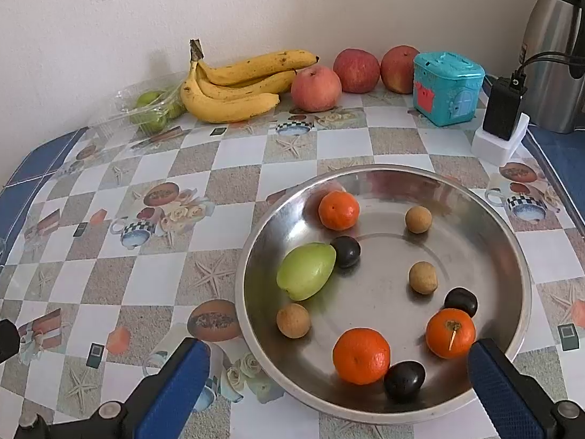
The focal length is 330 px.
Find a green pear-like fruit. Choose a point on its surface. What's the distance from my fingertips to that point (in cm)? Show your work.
Where the fingertips would meet: at (338, 340), depth ≈ 12.9 cm
Green pear-like fruit: at (306, 269), depth ≈ 24.9 cm
Ahead = object depth - fingertip depth = 24.9 - 12.9 = 12.0 cm
Right of the fingertips ≈ -2.4 cm
Down from the fingertips ≈ -2.2 cm
Total distance = sqrt(ahead^2 + right^2 + down^2) = sqrt(12.0^2 + (-2.4)^2 + (-2.2)^2) = 12.4 cm
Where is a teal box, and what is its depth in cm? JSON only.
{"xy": [448, 81], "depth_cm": 35.0}
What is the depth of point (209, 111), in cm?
43.1
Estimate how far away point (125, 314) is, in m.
0.268
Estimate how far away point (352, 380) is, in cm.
20.8
